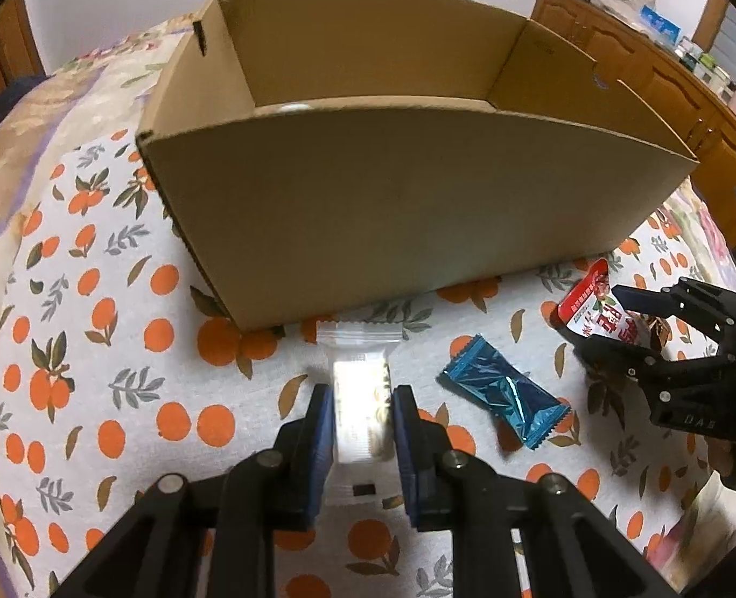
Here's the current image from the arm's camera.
**camera to the cardboard box at x=395, y=201 distance pls**
104mm

**Of the surface at x=592, y=252 and the blue foil packet at x=503, y=393, which one is farther from the camera?**
the surface at x=592, y=252

**What's the distance between the cardboard box at x=395, y=201 and the blue foil packet at x=503, y=393?**
109mm

**Is it the case that the surface at x=140, y=90 lies farther from the camera than the orange-print cloth at x=99, y=331? Reply YES or NO.**
YES

**The surface at x=315, y=140 closer than 30mm to the lens? Reply YES or NO.**
NO

**I'm checking: the surface at x=320, y=390 further than 200mm from the camera? Reply YES or NO.**
NO

**Let me check the distance from the surface at x=315, y=140 to the orange-print cloth at x=99, y=331.**
182mm

